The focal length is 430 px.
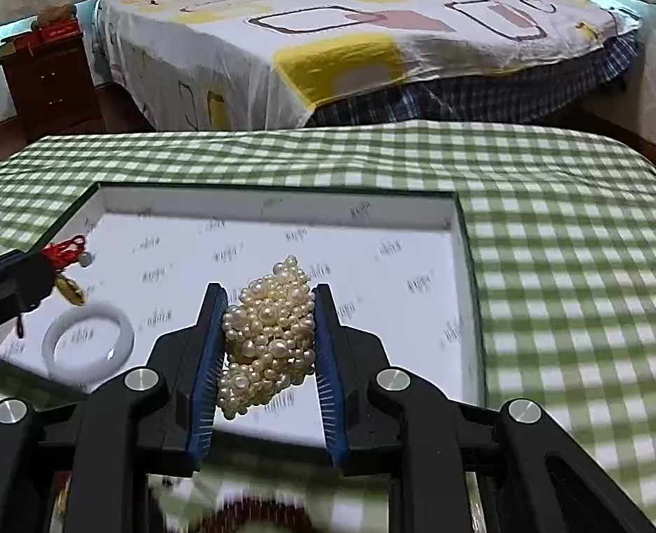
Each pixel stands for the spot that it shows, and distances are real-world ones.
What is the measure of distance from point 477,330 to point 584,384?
3.45 inches

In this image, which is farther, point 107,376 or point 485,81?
point 485,81

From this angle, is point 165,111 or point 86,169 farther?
point 165,111

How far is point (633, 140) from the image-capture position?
1.350 metres

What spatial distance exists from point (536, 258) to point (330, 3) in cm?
83.5

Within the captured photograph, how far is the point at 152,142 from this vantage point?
0.559 meters

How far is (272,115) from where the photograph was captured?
0.571 metres

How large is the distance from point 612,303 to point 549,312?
57mm

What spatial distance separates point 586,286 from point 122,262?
0.372 meters

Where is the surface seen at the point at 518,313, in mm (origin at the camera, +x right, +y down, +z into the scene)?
(132, 36, 280)

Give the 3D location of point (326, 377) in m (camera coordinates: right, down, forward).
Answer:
(0.000, 0.024, 0.091)

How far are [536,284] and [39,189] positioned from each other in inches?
20.81

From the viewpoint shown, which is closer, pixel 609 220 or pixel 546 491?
pixel 546 491

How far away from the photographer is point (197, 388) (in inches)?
3.16

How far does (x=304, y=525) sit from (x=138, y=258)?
24.9 cm

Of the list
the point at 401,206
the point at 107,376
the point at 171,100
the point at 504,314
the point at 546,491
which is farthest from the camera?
the point at 171,100

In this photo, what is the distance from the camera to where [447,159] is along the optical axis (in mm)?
475

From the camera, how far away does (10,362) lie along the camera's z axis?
211mm

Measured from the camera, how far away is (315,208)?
352mm

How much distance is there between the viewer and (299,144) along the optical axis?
0.503 metres

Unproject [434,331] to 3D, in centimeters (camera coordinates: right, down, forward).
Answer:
(6.9, 4.3, 27.3)

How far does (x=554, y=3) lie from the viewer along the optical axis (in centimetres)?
103.2

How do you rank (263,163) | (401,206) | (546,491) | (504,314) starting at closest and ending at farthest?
(546,491), (504,314), (401,206), (263,163)
